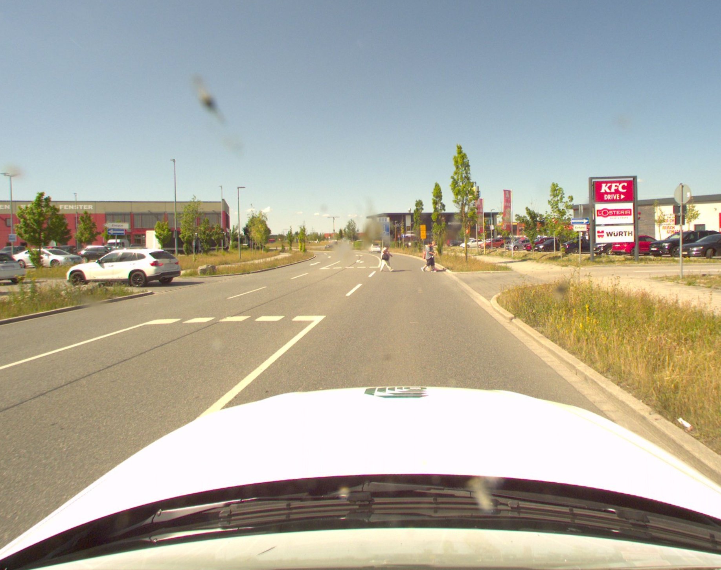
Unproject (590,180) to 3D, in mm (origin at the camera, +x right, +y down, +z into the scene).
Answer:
(11925, -5273, 18320)

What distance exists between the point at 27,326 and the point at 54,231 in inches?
817

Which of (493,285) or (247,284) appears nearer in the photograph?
(493,285)

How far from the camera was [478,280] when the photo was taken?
47.3 feet

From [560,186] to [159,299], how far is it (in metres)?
26.8

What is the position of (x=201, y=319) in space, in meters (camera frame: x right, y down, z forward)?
(-3.26, 0.66, 8.35)

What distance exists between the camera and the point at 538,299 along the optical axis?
754 centimetres

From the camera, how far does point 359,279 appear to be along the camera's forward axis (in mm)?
15888

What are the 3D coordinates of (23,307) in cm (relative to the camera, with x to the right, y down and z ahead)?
(-906, 52, 1127)

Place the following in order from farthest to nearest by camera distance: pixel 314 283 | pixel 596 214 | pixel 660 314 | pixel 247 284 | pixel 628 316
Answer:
pixel 596 214 > pixel 247 284 > pixel 314 283 > pixel 628 316 > pixel 660 314

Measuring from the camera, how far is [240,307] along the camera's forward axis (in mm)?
9687

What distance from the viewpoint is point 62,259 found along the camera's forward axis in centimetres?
3086

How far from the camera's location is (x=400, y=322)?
290 inches

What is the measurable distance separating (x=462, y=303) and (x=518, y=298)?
157 centimetres

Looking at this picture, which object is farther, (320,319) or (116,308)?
(116,308)

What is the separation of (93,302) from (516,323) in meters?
11.9

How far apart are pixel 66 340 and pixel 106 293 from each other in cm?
636

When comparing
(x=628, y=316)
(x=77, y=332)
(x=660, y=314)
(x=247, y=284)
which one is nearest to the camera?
(x=660, y=314)

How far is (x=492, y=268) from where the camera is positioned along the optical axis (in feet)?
59.0

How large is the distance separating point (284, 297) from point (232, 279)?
9.36 meters

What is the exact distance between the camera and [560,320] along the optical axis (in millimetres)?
6049

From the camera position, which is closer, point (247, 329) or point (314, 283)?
point (247, 329)

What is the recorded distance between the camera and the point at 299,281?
643 inches
